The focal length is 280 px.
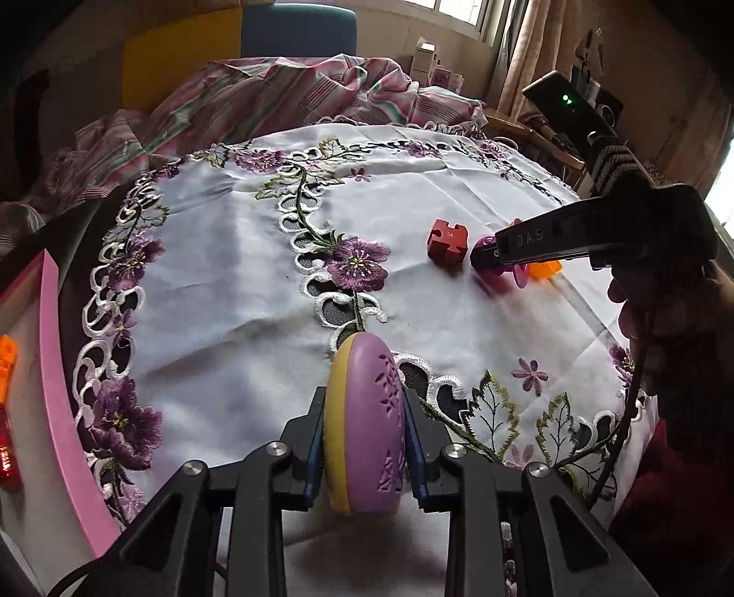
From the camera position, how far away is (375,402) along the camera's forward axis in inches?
3.52

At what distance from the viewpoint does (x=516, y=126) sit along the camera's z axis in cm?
78.2

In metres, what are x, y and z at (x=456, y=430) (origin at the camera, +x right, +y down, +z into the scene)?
(0.049, 0.058, 0.137)

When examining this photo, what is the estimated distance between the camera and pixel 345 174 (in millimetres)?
288

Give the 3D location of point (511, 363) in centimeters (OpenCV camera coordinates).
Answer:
(9.8, 2.8, 16.9)

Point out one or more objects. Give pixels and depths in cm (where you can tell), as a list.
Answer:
- embroidered white tablecloth (239, 276): 18.0 cm
- pink tray (60, 368)
- magenta toy (520, 275): 20.6 cm

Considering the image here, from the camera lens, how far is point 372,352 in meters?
0.101

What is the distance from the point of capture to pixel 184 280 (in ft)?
0.556

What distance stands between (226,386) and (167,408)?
3.7 cm

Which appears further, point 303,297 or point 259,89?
point 259,89

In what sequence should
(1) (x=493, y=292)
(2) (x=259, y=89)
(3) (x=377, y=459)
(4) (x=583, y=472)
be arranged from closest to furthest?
1. (3) (x=377, y=459)
2. (4) (x=583, y=472)
3. (1) (x=493, y=292)
4. (2) (x=259, y=89)

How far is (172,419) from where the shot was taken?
115 mm

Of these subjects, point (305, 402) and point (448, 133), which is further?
point (448, 133)

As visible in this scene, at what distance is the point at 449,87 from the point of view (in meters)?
0.917

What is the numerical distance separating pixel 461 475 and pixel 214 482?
0.070 meters

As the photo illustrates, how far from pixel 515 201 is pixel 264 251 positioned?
337 millimetres

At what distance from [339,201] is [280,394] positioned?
0.631ft

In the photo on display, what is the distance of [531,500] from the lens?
0.053 meters
